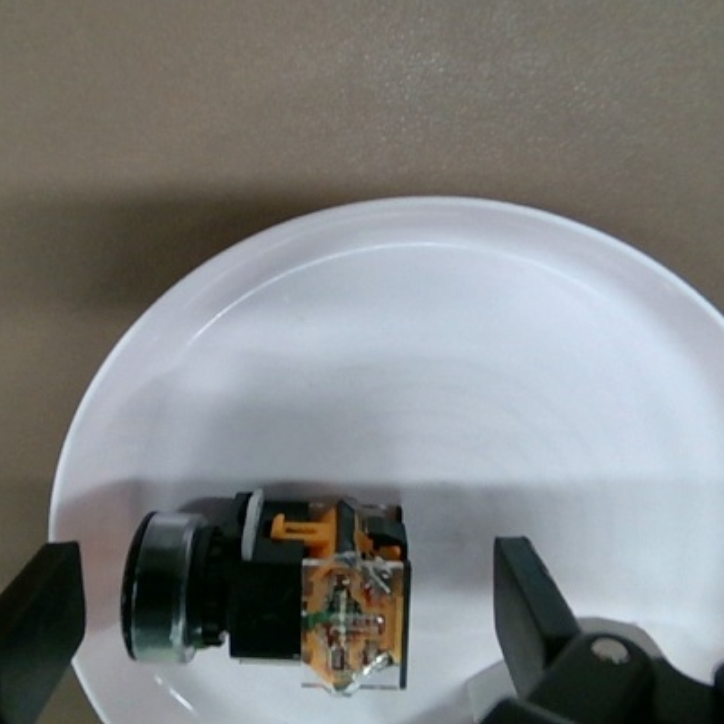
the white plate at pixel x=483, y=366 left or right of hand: right
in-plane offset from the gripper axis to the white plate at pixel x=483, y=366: right 4.8 cm / up 4.1 cm
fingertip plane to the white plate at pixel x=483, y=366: 1.5 cm
